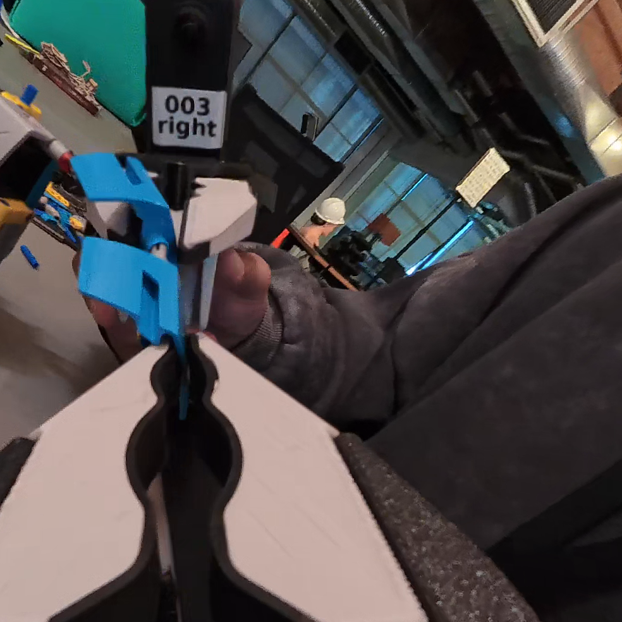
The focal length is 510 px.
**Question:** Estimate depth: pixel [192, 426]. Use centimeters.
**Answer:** 30.9 cm.

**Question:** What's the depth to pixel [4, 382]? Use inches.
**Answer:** 9.1 in.

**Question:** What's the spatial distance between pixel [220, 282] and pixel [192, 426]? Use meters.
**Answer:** 0.104 m.

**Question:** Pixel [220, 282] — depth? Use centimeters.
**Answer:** 26.0 cm.

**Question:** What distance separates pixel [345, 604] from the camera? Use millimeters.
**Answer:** 64 mm.

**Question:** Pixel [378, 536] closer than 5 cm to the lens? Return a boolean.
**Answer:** False

